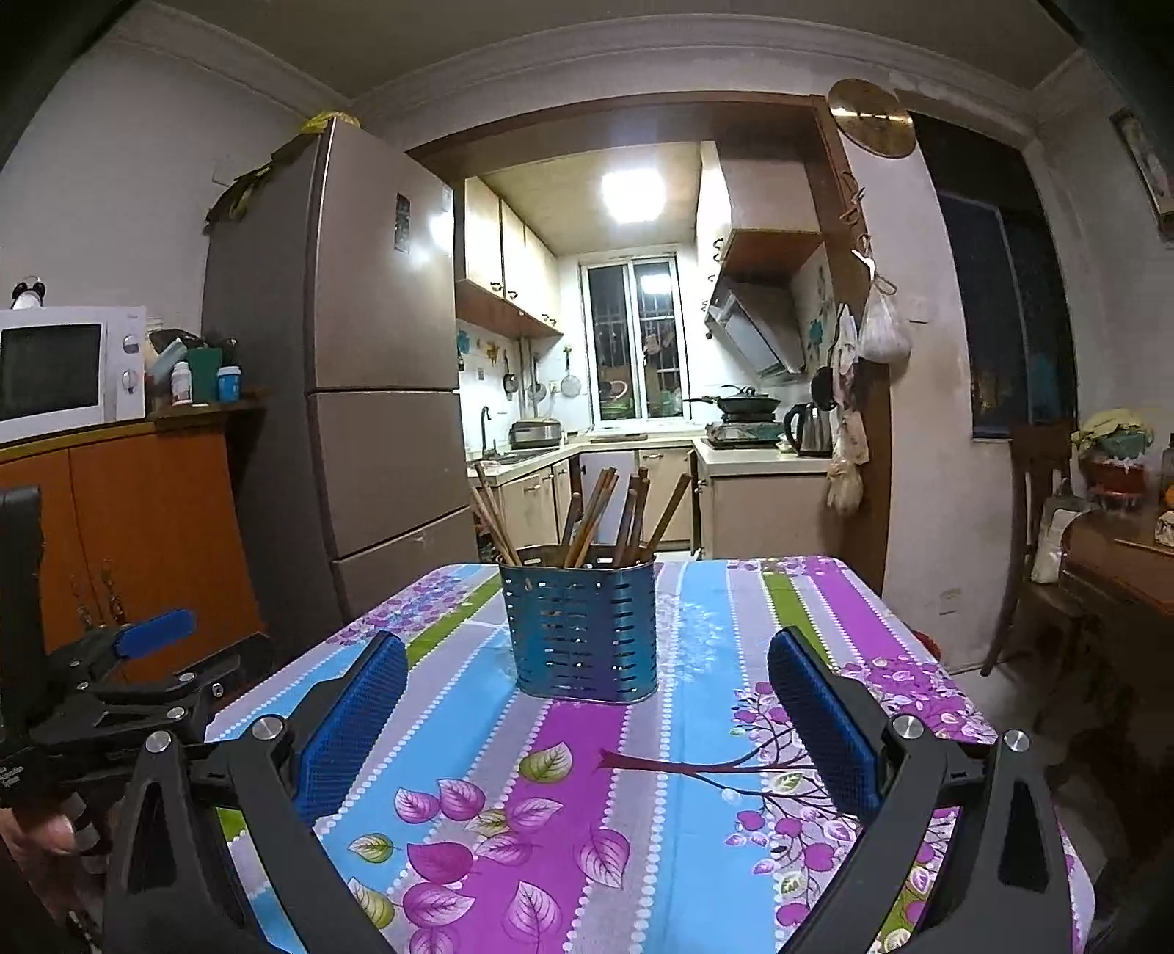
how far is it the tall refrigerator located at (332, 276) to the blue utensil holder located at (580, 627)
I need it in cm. 87 cm
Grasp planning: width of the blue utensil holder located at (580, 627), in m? 0.14 m
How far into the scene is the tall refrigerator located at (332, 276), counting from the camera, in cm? 76 cm
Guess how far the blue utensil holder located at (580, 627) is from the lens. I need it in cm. 40 cm
